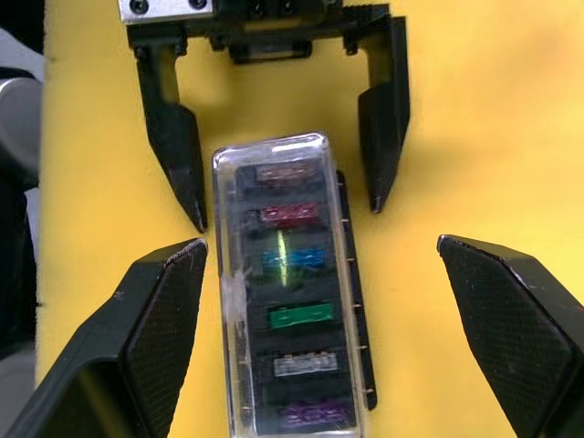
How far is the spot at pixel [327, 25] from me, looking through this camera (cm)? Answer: approx. 14cm
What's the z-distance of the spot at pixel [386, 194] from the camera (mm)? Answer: approx. 147mm
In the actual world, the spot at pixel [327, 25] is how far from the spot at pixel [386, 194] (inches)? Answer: approx. 3in
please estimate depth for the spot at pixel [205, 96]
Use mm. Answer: approx. 161mm
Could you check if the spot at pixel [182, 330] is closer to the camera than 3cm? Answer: no
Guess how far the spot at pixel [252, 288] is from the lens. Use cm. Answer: approx. 12cm
